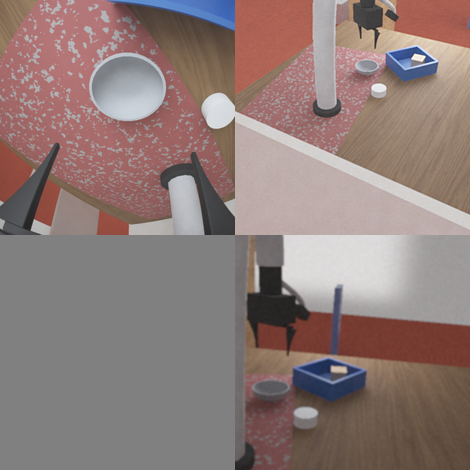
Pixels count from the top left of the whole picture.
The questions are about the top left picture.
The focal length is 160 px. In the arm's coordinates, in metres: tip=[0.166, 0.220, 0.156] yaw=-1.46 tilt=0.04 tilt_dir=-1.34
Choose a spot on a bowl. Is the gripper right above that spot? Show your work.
Bowl: pixel (127, 86)
Going straight down, the gripper lands at: (127, 79)
Error right in the picture ≈ 0.000 m
Error up in the picture ≈ -0.010 m
Picture right, in the arm's axes = (cos(yaw), sin(yaw)) = (cos(-1.46), sin(-1.46)) = (0.111, -0.994)
Picture up, in the arm's axes = (-sin(yaw), cos(yaw)) = (0.994, 0.111)
Move = error right · picture right + error up · picture up = 0.000 · (0.111, -0.994) + (-0.010) · (0.994, 0.111) = (-0.010, -0.001) m
Target = tip + move = (0.166, 0.220) + (-0.010, -0.001) = (0.156, 0.219) m
Distance to move = √((-0.010)² + (-0.001)²) = 0.010 m
Lined up (within 0.02 m)? 0.010 < 0.02, so yes
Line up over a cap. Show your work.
Cap: pixel (218, 110)
Going straight down, the gripper lands at: (127, 79)
Error right in the picture ≈ 0.125 m
Error up in the picture ≈ -0.026 m
Picture right, in the arm's axes = (cos(yaw), sin(yaw)) = (cos(-1.46), sin(-1.46)) = (0.111, -0.994)
Picture up, in the arm's axes = (-sin(yaw), cos(yaw)) = (0.994, 0.111)
Move = error right · picture right + error up · picture up = 0.125 · (0.111, -0.994) + (-0.026) · (0.994, 0.111) = (-0.012, -0.127) m
Target = tip + move = (0.166, 0.220) + (-0.012, -0.127) = (0.154, 0.093) m
Distance to move = √((-0.012)² + (-0.127)²) = 0.128 m
Lined up to begin with (within 0.02 m)? 0.128 ≥ 0.02, so no
